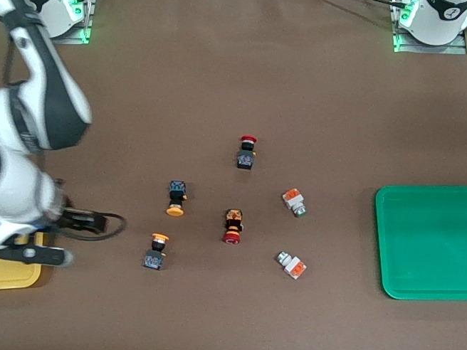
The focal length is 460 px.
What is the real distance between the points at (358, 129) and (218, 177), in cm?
37.4
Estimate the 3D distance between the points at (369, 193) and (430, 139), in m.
0.220
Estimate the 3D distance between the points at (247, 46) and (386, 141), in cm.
44.2
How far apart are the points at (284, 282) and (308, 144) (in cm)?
35.1
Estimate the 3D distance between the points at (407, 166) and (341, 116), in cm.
20.5
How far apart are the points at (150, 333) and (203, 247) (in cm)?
22.1
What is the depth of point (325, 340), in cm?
100.9
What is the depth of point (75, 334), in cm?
101.2
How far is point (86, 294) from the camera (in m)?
1.039
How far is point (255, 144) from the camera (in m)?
1.143
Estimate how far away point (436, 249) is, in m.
1.069
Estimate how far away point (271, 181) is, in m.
1.126
